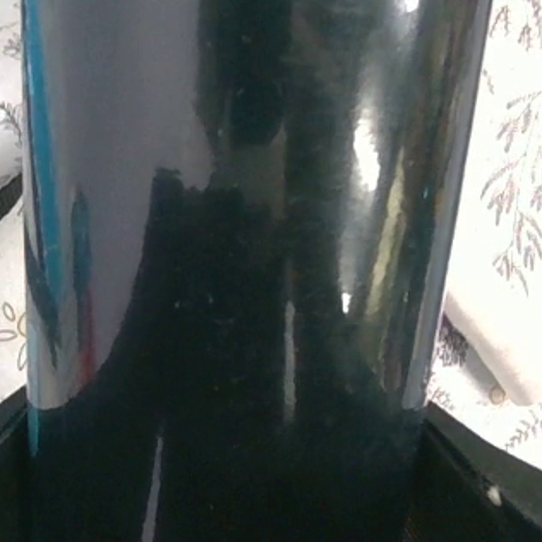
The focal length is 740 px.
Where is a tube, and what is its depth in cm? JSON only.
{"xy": [256, 16], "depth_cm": 7.8}
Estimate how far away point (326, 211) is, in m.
0.086
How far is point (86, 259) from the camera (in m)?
0.090
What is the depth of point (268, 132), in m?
0.082
